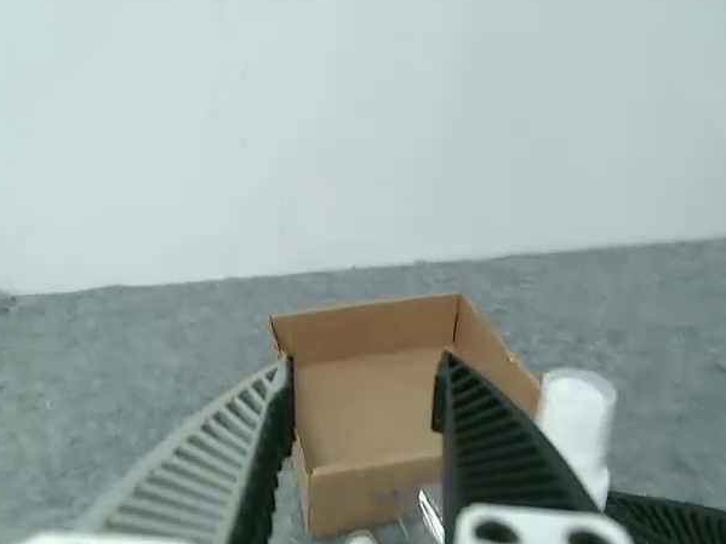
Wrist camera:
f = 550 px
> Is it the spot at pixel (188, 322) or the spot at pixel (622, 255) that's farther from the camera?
The spot at pixel (622, 255).
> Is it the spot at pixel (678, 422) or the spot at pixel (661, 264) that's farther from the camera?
The spot at pixel (661, 264).
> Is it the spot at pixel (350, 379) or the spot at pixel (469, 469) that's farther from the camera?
The spot at pixel (350, 379).
